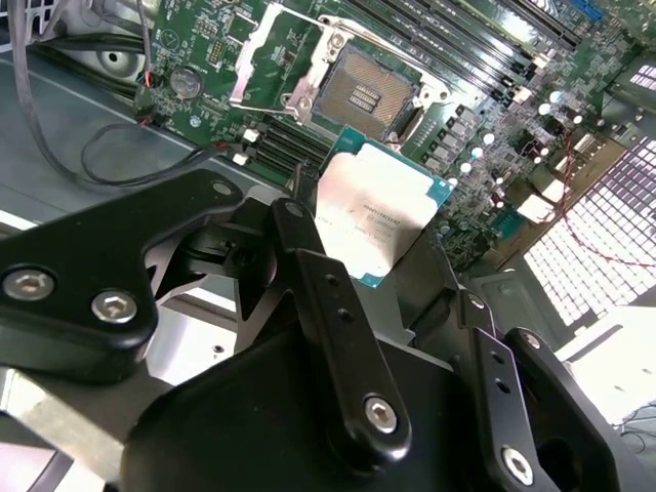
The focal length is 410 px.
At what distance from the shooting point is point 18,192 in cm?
18.8

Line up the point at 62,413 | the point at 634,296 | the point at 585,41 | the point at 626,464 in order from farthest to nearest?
the point at 585,41, the point at 634,296, the point at 626,464, the point at 62,413

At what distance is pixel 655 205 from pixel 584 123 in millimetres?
79

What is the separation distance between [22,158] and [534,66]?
309 mm

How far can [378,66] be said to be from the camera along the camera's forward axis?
269mm

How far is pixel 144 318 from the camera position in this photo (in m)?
0.065

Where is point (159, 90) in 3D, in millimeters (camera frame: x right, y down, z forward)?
(-118, -108, 283)

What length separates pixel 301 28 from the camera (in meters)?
0.259

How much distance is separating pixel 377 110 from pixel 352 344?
0.243 m

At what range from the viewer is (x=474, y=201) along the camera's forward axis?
0.329 meters

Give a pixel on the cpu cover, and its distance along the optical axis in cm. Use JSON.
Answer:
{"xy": [313, 88], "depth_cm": 27.7}

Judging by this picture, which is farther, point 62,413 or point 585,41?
point 585,41

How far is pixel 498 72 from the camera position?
269 millimetres

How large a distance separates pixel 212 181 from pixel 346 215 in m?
0.058

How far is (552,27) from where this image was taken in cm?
25.4

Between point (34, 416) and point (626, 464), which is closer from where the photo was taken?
point (34, 416)

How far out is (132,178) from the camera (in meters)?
0.227

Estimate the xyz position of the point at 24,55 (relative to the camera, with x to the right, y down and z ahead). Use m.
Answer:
(-0.146, -0.091, 0.194)
